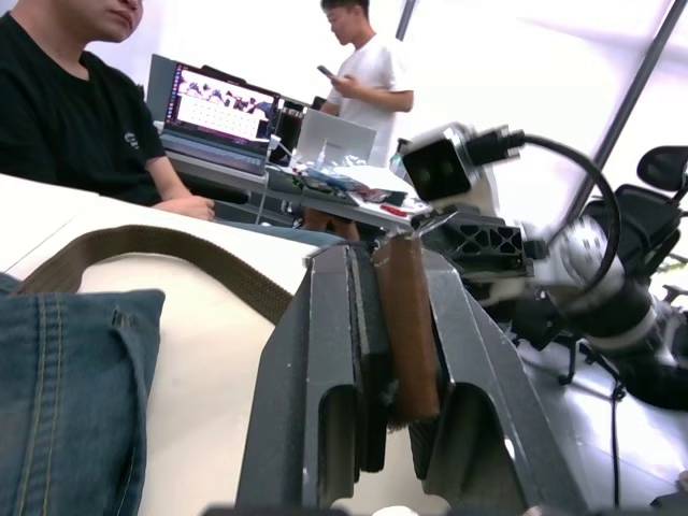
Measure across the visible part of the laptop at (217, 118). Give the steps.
Physical size ≈ 33.7 cm
Opposite edges: (168, 106), (273, 133)
Apparent size = √((273 − 168)² + (133 − 106)²) = 108 px
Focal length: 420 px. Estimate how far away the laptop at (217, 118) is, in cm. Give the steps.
Depth = focal length × physical size / apparent size = 420 × 33.7 / 108 = 131.1 cm
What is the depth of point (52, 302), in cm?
25.1
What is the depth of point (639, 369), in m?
0.342
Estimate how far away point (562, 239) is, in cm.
30.2
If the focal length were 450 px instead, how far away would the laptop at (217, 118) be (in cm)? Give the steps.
Depth = focal length × physical size / apparent size = 450 × 33.7 / 108 = 140.4 cm
